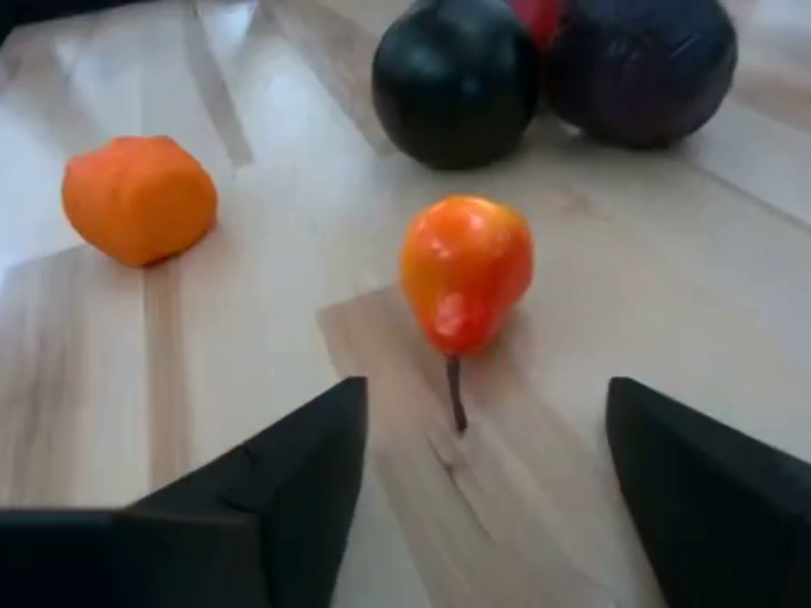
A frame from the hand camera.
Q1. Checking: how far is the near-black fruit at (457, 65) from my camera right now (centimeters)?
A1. Close to 16.3 centimeters.

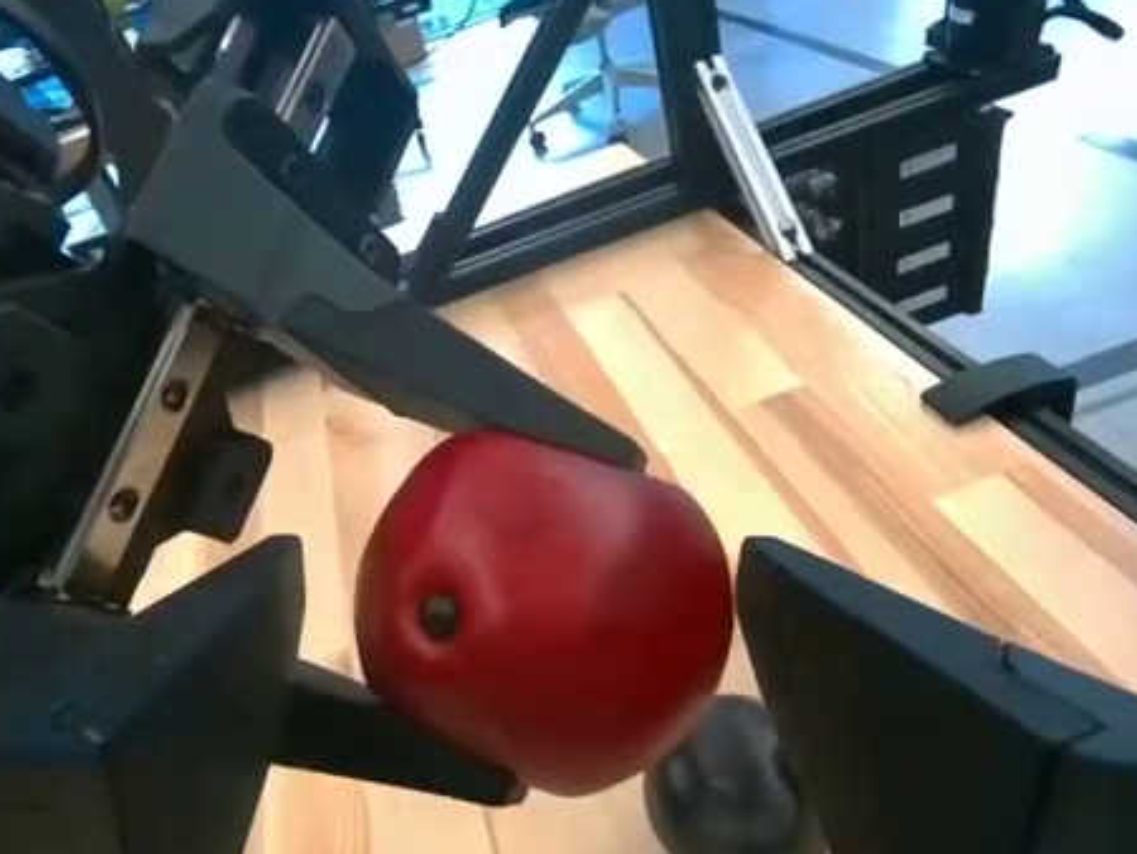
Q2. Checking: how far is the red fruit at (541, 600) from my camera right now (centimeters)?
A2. Close to 10.0 centimeters.

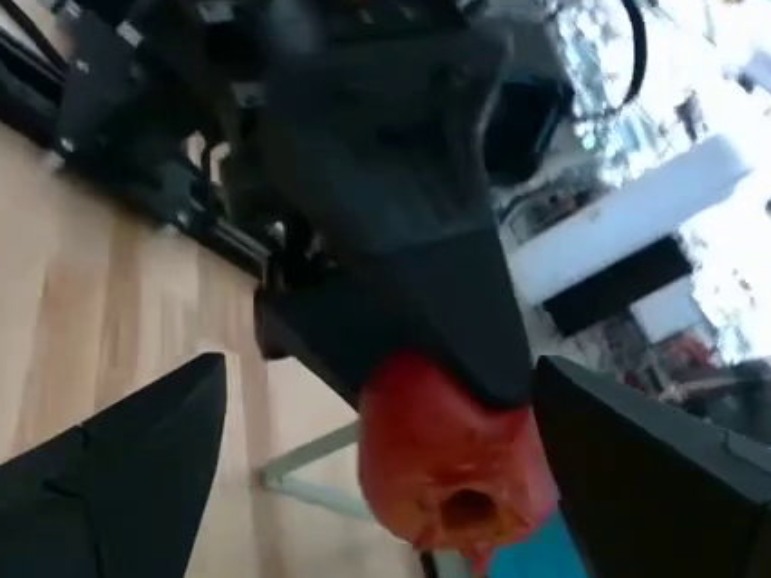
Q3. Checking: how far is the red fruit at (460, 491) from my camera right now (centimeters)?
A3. Close to 11.8 centimeters.

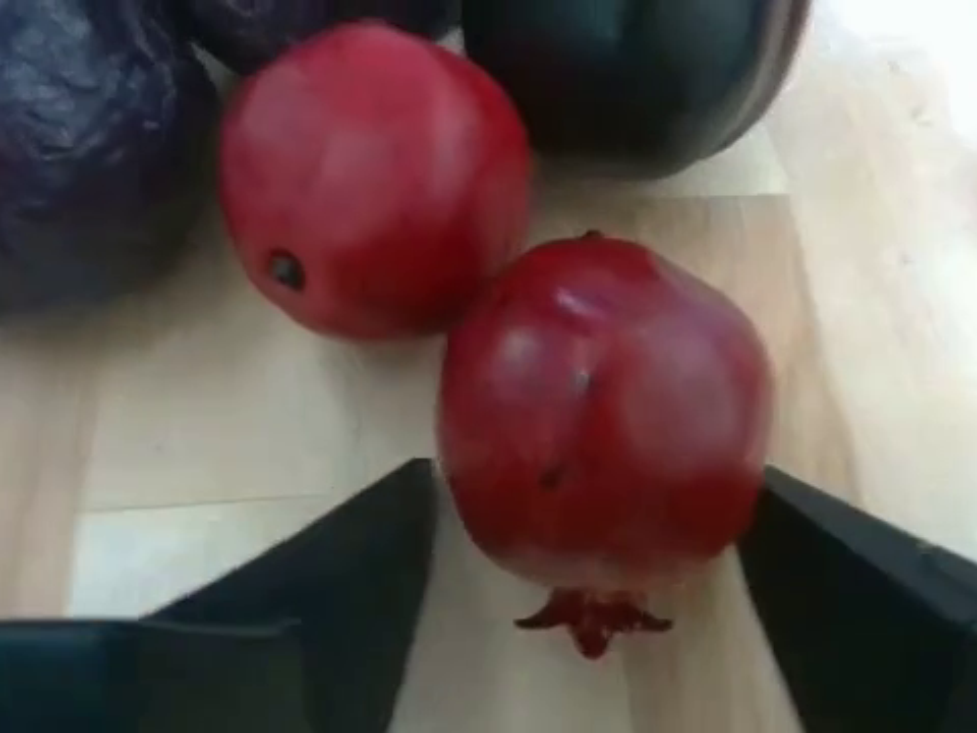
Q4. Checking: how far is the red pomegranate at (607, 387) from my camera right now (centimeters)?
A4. Close to 7.6 centimeters.

